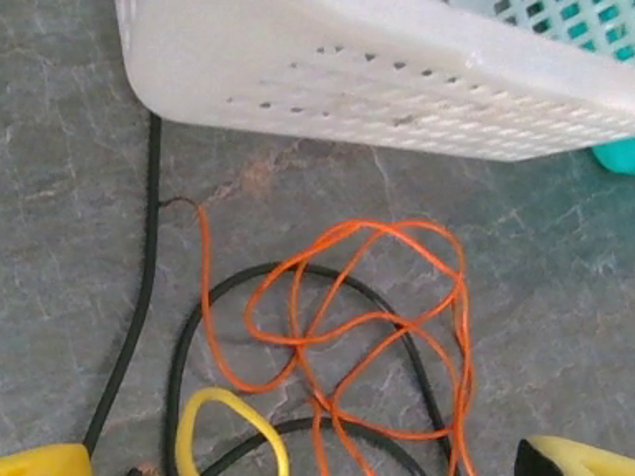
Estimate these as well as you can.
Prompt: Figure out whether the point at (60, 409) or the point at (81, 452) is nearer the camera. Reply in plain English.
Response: The nearer to the camera, of the point at (81, 452) and the point at (60, 409), is the point at (81, 452).

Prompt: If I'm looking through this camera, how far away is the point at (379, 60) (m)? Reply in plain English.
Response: The point at (379, 60) sits 0.146 metres from the camera.

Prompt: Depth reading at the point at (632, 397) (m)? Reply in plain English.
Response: The camera is separated from the point at (632, 397) by 0.312 metres.

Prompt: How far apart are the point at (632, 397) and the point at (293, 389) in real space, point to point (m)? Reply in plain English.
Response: The estimated distance from the point at (293, 389) to the point at (632, 397) is 0.192 metres.

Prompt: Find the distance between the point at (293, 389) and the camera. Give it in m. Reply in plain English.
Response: The estimated depth of the point at (293, 389) from the camera is 0.205 metres.

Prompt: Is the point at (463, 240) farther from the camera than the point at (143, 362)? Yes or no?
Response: yes

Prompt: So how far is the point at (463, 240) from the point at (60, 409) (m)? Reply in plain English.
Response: The direct distance between the point at (463, 240) and the point at (60, 409) works out to 0.178 metres.

